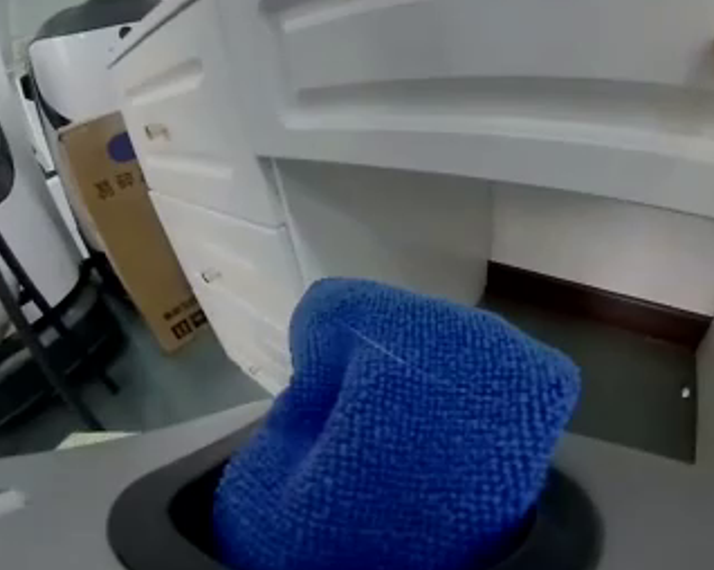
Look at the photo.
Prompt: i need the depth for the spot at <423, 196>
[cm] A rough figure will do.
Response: 51

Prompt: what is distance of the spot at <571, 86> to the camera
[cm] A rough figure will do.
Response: 11

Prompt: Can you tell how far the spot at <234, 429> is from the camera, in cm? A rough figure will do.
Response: 9

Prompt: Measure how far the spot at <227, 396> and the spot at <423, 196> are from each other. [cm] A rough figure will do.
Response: 69

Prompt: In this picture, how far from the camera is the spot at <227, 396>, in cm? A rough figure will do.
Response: 84

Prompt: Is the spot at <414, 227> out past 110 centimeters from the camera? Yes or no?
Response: No.

